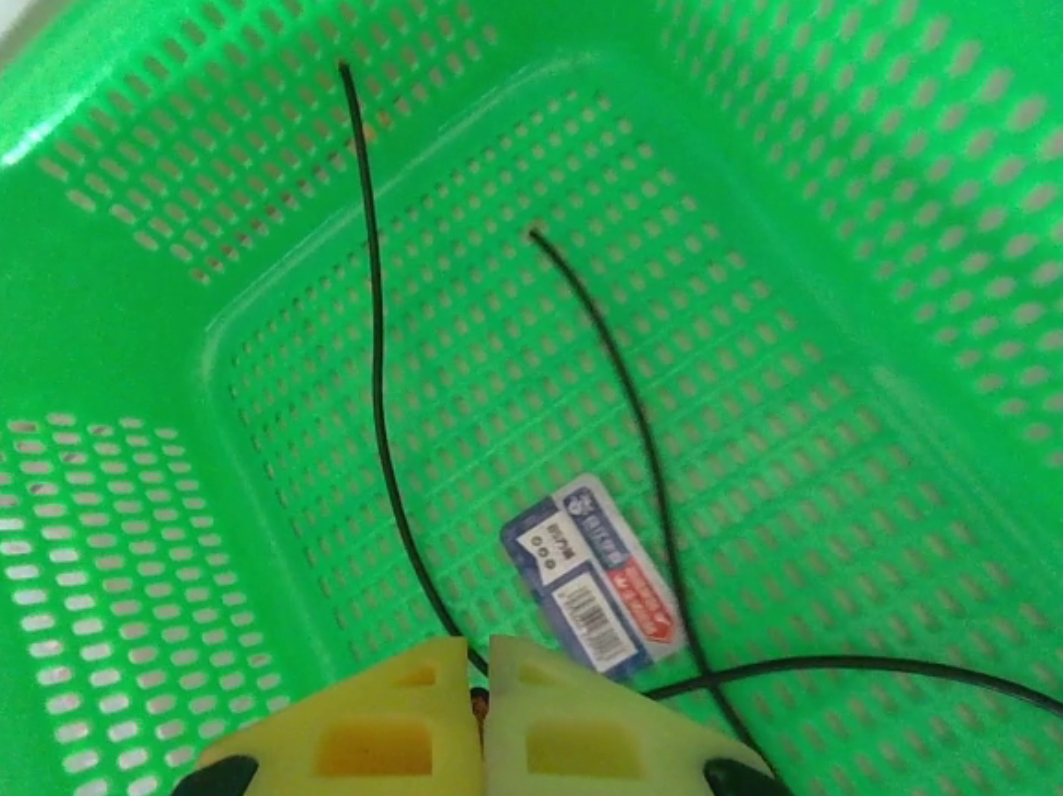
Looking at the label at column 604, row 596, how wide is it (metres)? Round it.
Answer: About 0.03 m across.
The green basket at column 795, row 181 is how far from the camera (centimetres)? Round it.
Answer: It's 19 cm away.
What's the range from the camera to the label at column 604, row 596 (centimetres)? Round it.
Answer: 20 cm.
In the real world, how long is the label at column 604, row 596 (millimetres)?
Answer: It's 53 mm long.
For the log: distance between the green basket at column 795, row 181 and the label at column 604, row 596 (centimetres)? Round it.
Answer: 12 cm or so.
